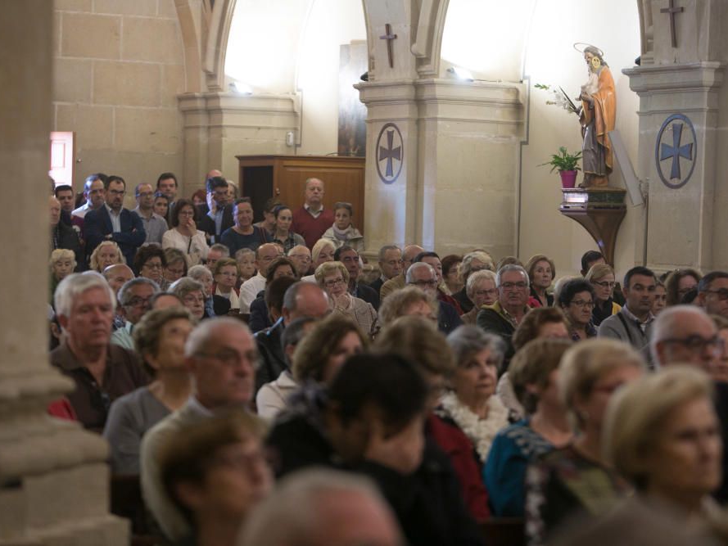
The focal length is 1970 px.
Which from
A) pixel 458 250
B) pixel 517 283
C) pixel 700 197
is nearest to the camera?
pixel 517 283

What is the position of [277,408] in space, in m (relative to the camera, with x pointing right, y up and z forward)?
(-0.30, -0.47, 6.87)

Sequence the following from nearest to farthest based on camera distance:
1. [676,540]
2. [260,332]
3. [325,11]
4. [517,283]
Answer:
[676,540]
[260,332]
[517,283]
[325,11]

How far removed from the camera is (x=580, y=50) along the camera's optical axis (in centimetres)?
1910

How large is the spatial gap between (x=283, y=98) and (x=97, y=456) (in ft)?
61.8

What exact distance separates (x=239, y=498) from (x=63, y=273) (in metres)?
9.07

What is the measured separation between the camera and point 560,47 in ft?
63.6

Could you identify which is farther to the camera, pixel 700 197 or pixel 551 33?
pixel 551 33

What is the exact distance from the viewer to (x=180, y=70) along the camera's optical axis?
78.5 feet

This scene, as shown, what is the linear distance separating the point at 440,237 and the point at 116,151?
5.71 meters

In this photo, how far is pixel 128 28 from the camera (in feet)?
76.7

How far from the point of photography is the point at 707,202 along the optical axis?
1536 cm

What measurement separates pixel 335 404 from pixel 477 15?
15.3 meters

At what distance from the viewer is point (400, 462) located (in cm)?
442

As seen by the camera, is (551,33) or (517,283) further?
(551,33)

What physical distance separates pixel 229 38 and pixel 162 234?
6.56m

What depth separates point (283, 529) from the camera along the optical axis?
2393mm

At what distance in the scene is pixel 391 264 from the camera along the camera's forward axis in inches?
585

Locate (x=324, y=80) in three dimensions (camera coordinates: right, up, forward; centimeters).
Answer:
(-47, 228, 2333)

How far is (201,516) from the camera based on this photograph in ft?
12.6

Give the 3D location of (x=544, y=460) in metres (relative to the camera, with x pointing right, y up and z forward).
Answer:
(0.46, -0.48, 5.05)

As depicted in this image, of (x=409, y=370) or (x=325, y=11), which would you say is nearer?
(x=409, y=370)

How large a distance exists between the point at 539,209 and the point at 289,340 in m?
12.8
